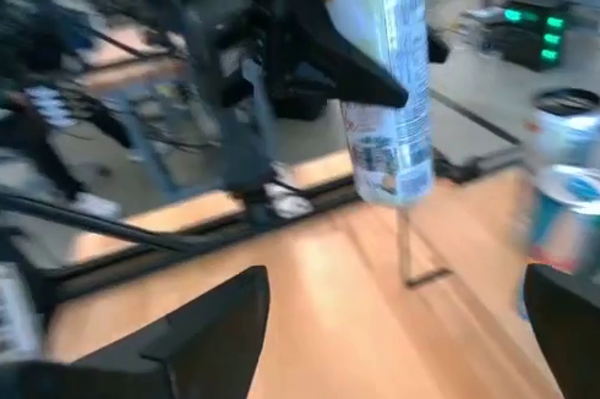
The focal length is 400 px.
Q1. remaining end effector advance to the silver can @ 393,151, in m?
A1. around 0.165 metres

